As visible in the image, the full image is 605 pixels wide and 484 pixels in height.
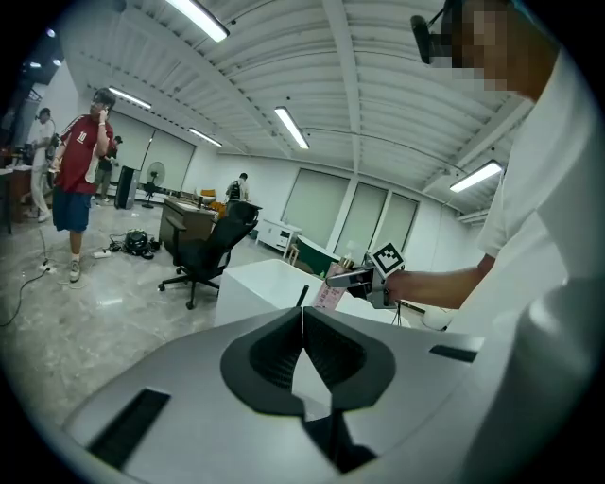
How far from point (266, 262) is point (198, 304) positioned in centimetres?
78.9

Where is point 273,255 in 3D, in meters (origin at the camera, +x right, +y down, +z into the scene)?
(-0.696, 0.362, 3.446)

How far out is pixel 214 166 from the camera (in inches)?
200.25

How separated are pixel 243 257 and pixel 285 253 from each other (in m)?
1.172

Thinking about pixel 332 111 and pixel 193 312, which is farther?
pixel 332 111

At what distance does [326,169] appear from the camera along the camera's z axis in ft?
12.205

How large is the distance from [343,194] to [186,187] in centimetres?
566.4

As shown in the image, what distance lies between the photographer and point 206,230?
174.3 cm

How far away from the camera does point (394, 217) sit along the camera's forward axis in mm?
3179

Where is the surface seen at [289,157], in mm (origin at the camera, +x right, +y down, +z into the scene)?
(-357, -2422, 3785)

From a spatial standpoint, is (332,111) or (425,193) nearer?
(332,111)

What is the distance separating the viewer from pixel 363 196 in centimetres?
342.1

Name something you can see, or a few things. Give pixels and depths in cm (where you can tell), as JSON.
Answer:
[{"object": "bottle", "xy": [330, 296], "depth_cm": 35.7}, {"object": "person", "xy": [80, 181]}, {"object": "tub", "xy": [250, 288], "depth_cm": 84.1}]

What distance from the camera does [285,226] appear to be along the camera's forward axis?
3.570 meters

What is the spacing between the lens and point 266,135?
128.00 inches

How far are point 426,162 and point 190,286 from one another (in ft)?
13.656

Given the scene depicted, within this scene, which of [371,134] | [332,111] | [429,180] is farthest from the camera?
[429,180]

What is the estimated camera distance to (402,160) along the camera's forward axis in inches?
92.10
